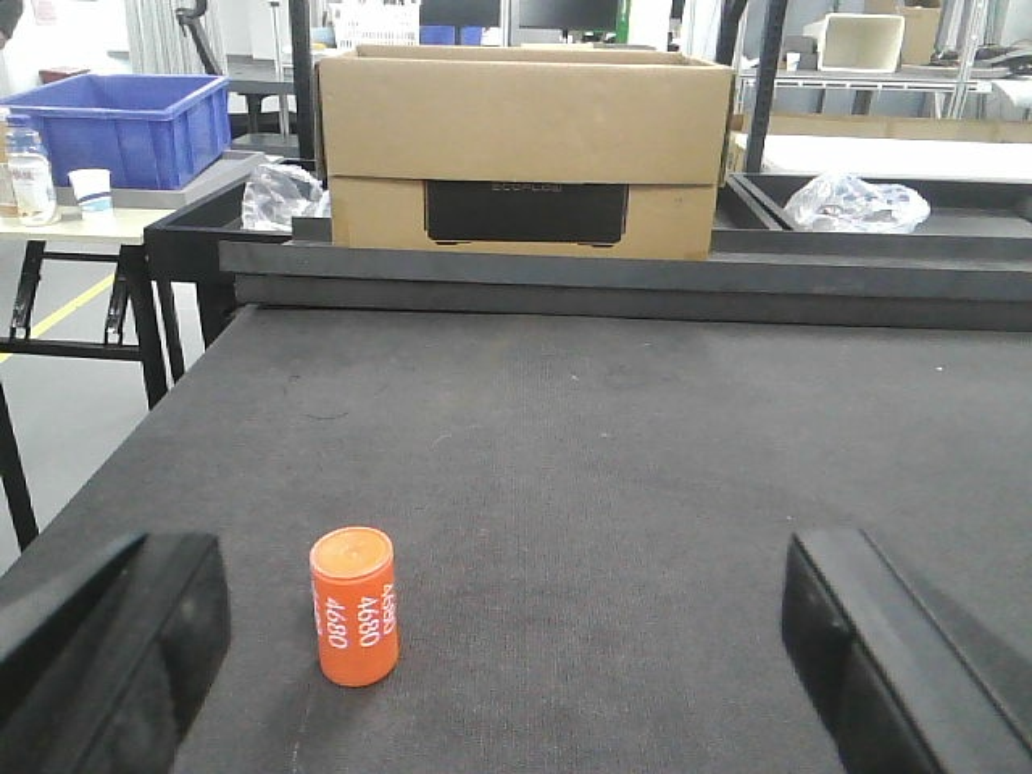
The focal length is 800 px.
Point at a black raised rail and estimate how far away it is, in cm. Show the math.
Position in the image: (647, 276)
Endpoints: (625, 317), (627, 259)
Span in pixels = sqrt((627 - 625)^2 + (317 - 259)^2) = 58 px
Real span ≈ 7.4 cm
Depth = focal length * real span / span in pixels = 800 * 7.4 / 58 = 102.1 cm
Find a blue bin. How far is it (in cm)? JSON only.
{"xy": [120, 126], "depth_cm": 149.6}
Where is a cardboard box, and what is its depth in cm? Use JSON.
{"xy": [521, 153], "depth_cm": 92.1}
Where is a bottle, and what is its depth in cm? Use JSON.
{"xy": [24, 170], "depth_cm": 136.5}
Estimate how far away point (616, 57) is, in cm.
110.3
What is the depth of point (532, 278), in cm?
95.9
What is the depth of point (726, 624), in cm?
51.5
